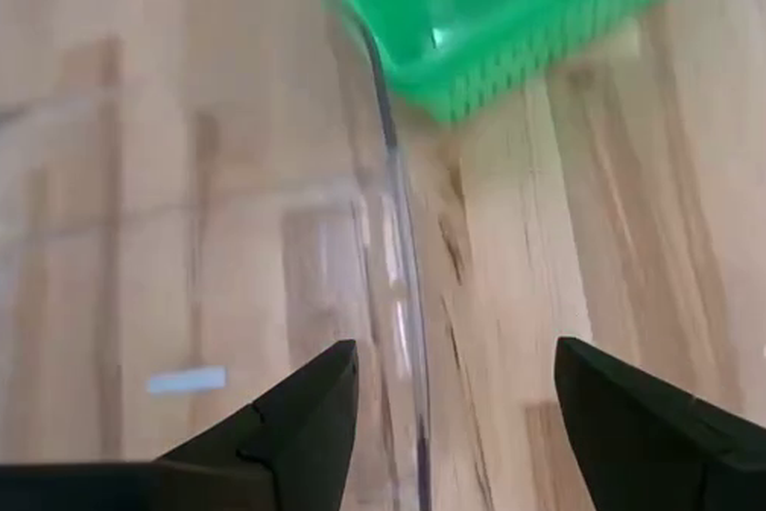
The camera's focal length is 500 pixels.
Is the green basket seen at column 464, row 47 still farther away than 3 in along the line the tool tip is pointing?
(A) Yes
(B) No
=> (A) Yes
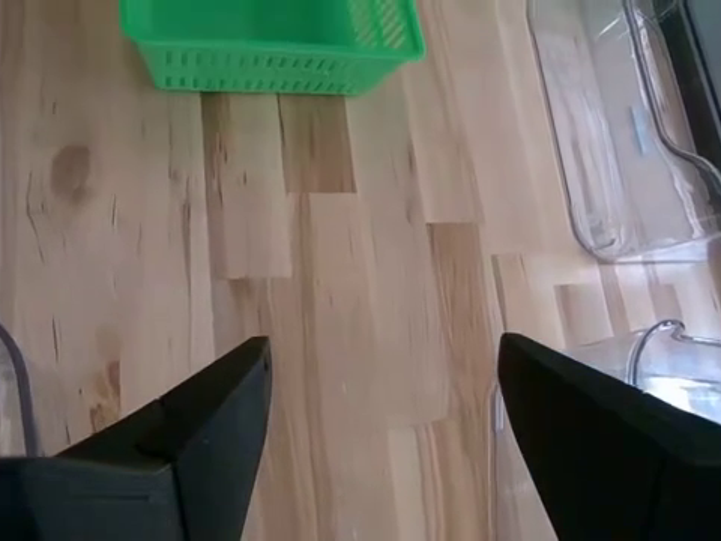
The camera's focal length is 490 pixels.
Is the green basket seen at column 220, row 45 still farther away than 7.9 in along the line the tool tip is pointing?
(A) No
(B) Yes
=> (A) No
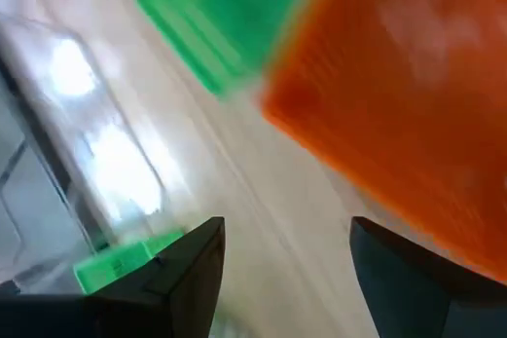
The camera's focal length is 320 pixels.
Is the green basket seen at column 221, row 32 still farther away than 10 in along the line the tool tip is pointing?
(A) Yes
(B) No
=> (B) No
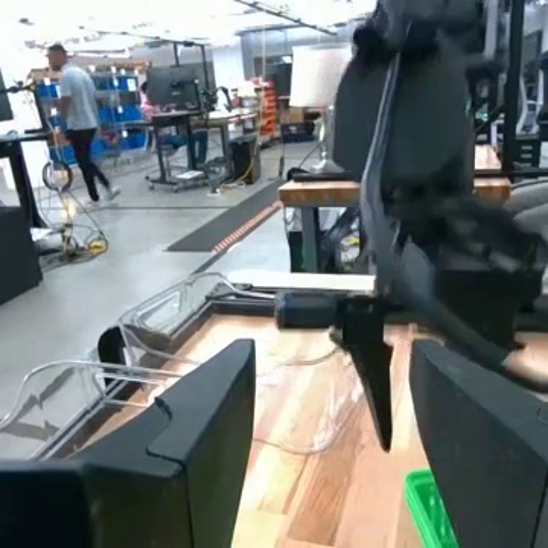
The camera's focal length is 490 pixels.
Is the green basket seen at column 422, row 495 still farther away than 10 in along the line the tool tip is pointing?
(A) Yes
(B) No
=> (B) No
